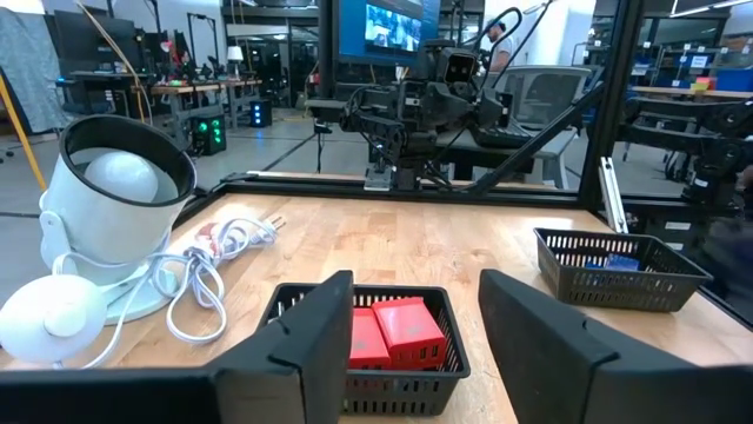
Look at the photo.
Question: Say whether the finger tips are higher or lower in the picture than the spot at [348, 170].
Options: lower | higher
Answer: lower

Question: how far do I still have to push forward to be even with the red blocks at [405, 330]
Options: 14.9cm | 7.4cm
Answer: 14.9cm

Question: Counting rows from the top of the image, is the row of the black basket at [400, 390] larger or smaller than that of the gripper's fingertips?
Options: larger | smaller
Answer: larger

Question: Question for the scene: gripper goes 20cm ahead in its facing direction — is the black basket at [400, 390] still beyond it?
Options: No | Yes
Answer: No

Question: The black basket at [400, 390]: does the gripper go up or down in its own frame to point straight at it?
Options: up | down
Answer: down

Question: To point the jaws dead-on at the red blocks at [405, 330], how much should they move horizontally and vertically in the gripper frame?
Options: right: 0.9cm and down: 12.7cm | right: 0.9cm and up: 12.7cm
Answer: right: 0.9cm and down: 12.7cm

